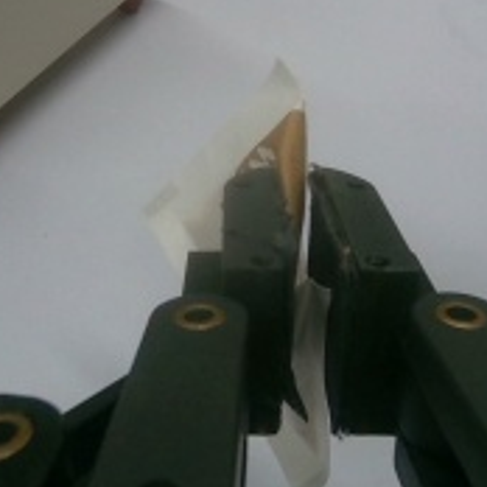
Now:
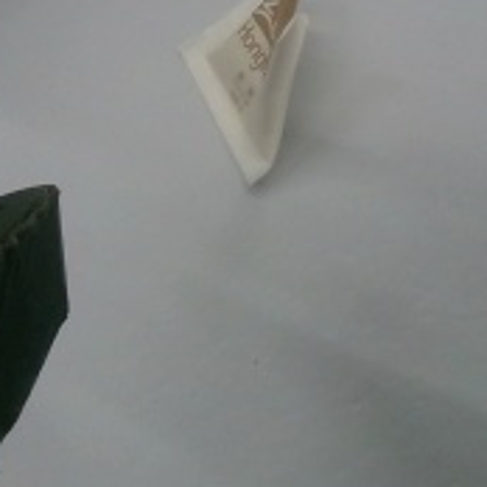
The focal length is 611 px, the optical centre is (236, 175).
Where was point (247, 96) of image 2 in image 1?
hidden
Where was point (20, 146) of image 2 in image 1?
out of view
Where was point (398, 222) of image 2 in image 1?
out of view
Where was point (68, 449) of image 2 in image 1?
out of view
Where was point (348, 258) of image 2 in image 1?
out of view
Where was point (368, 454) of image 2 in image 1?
out of view
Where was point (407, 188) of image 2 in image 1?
out of view
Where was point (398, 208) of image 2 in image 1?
out of view
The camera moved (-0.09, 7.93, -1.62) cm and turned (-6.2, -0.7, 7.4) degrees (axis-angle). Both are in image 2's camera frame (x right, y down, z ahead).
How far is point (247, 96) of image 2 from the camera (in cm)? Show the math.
Same point in image 1: hidden, so can't triangulate
Depth by eye ≈ 18.7 cm
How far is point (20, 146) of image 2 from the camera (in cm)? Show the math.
Same point in image 1: out of view, so can't triangulate
Depth by eye ≈ 19.8 cm
